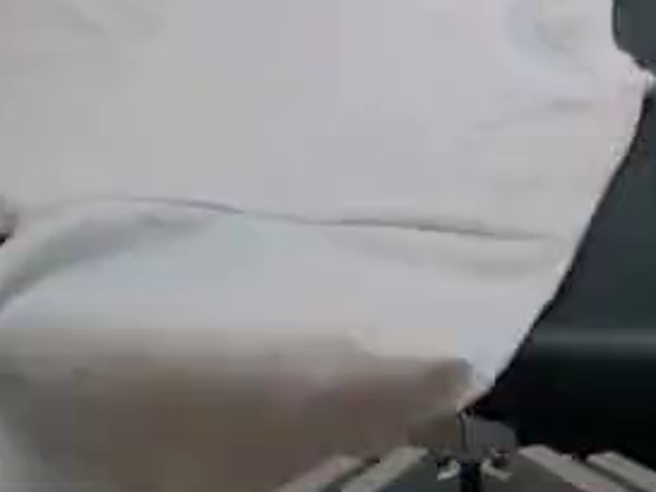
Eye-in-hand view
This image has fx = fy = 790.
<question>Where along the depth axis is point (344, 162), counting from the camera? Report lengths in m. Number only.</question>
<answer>0.340</answer>
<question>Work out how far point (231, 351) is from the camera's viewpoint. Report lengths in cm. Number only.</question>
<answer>25.6</answer>
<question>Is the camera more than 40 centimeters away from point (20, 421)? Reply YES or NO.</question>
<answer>NO</answer>
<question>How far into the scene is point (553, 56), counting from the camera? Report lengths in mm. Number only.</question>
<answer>408</answer>
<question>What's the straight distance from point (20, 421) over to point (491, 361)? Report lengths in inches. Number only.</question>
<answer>6.1</answer>
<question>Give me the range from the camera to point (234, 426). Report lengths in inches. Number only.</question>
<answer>10.1</answer>
